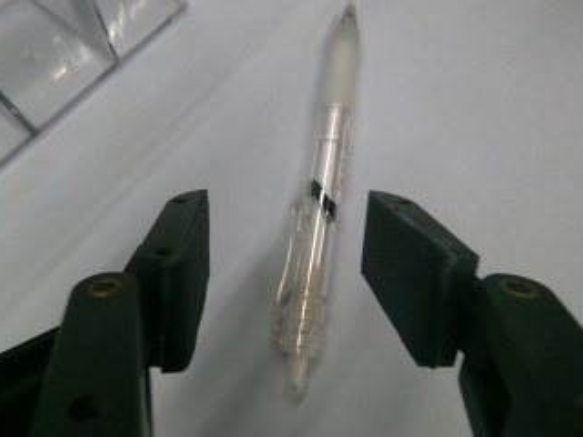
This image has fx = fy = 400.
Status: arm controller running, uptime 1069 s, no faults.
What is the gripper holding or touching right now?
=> Nothing
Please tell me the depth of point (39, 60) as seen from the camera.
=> Maybe 14.7 cm.
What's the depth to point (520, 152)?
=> 16.0 cm or so.
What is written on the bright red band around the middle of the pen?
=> The band is black, not red.
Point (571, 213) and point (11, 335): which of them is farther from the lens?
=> Point (571, 213) is further away.
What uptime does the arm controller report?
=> The arm controller reports an uptime of 1069 s.
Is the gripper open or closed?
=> The gripper is open.
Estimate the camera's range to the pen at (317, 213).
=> Around 14.1 cm.
